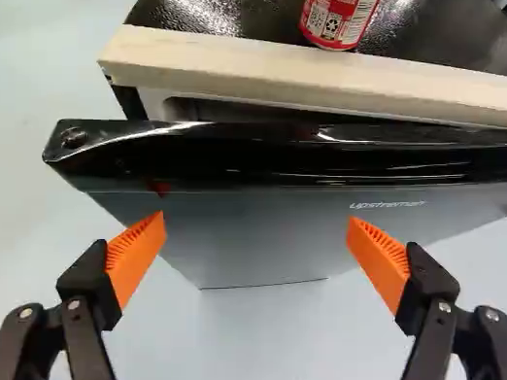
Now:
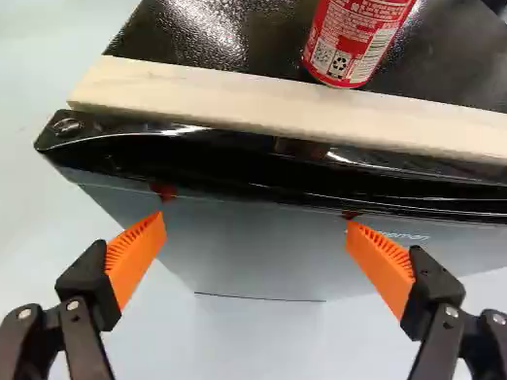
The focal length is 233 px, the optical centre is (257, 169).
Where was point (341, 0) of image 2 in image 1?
out of view
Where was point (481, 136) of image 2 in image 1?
[457, 89]
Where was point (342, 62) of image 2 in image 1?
[334, 24]
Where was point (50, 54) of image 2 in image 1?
[48, 49]
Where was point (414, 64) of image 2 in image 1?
[400, 32]
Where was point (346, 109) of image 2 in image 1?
[338, 67]
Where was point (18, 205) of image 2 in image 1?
[26, 195]
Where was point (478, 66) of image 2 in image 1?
[459, 33]
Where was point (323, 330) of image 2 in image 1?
[325, 306]
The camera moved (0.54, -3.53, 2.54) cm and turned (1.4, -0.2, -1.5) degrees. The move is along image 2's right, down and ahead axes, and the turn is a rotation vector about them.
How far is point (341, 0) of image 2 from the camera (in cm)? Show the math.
Match in image 1: out of view, so can't triangulate
Depth ≈ 13.9 cm
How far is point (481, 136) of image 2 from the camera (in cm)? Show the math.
Match in image 1: (457, 89)
Lens distortion: small
With the camera's turn undone = (457, 89) rotated by (-1.4, 0.2, 1.5) degrees = (459, 100)
Disparity in y = 100 - 136 = -36 px
Pixels from centre = 100 - 169 = -69 px
Depth = (focal length · move down - pixels from centre · move ahead) / disparity = (233 · (-3.53) - (-69) · 2.54) / (-36) = (-822.49 - (-175.26)) / (-36) = -647.23 / (-36) = 18.0 cm
